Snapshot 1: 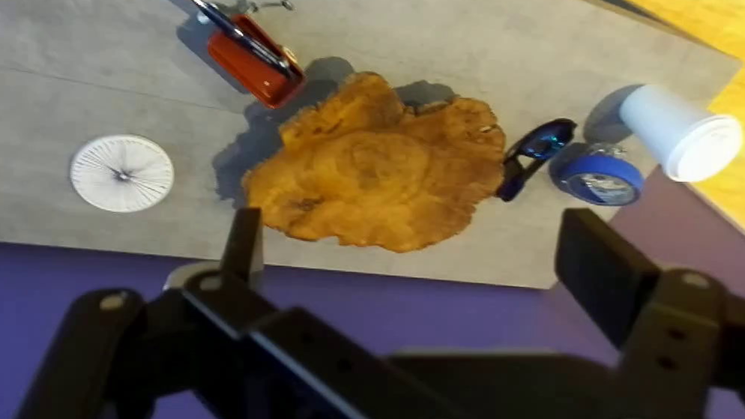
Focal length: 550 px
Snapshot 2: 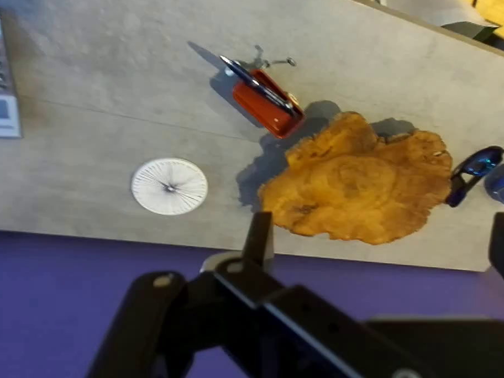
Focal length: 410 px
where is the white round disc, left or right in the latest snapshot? left
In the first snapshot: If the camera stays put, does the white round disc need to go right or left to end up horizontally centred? right
